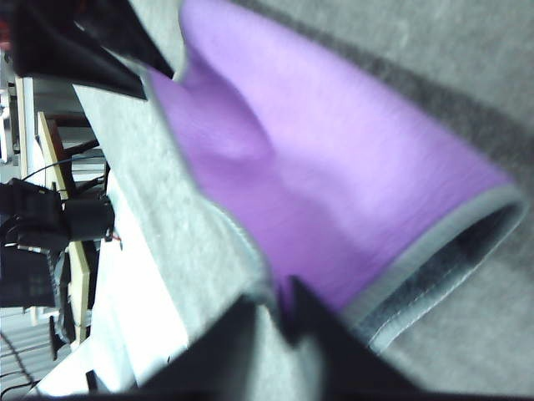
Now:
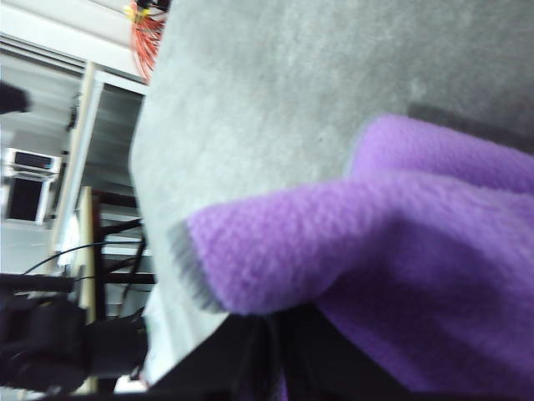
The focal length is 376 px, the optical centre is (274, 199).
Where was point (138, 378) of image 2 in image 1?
[112, 237]
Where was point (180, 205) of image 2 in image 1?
[113, 98]
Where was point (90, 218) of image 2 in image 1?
[50, 140]
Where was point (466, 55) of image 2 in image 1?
out of view
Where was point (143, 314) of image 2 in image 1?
[107, 193]
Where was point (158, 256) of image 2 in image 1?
[107, 144]
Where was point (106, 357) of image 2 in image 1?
[82, 223]
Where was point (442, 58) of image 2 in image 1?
out of view
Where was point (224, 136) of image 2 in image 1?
hidden
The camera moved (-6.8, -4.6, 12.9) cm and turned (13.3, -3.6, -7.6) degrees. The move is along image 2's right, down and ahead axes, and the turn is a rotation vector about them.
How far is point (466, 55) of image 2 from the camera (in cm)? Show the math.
Match in image 1: out of view, so can't triangulate
Estimated depth ≈ 15.1 cm
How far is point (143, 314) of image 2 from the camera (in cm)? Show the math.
Match in image 1: (107, 193)
Lens distortion: small
Corrected for the turn = (107, 193) rotated by (-13.3, 3.6, 7.6) degrees = (129, 260)
Shift in y = 260 − 314 = -54 px
Pixels from centre = 260 − 199 = 61 px
Depth = (focal length × move down − pixels from centre × move ahead) / shift = (376 × (-4.6) − 61 × 12.9) / (-54) = (-1729.6 − 786.9) / (-54) = -2516.5 / (-54) = 46.6 cm
